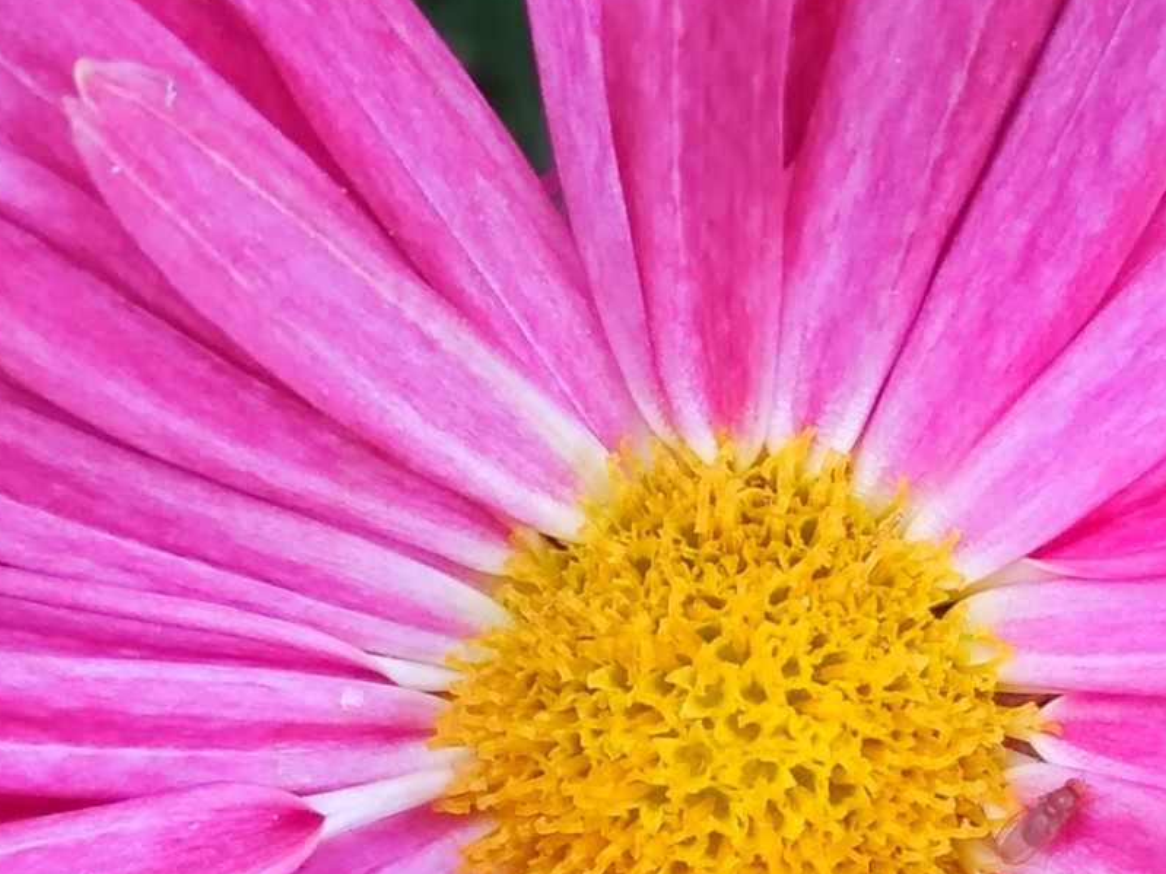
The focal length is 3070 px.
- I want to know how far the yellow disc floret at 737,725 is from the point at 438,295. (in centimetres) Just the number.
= 1.9
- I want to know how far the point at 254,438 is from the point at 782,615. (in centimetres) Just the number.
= 2.0
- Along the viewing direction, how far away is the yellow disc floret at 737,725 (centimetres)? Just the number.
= 10.3
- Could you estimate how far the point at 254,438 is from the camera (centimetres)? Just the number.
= 9.4
